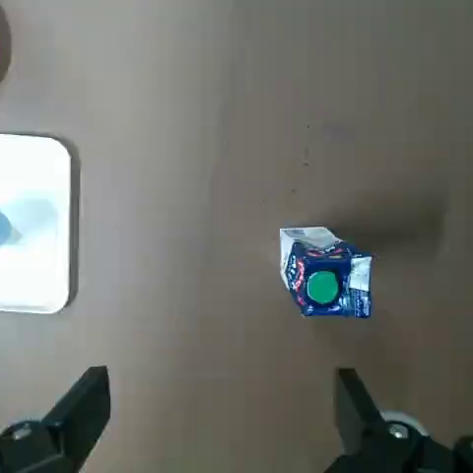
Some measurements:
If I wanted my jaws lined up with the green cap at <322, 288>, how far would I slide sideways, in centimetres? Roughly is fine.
right 9
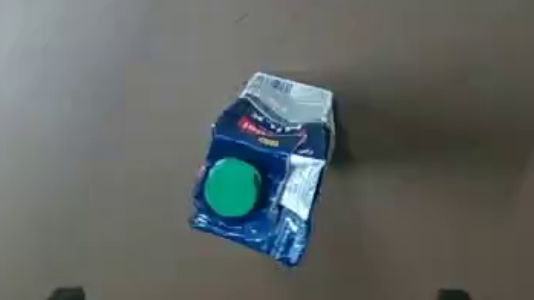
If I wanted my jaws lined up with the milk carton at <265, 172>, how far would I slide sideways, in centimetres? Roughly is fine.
left 1
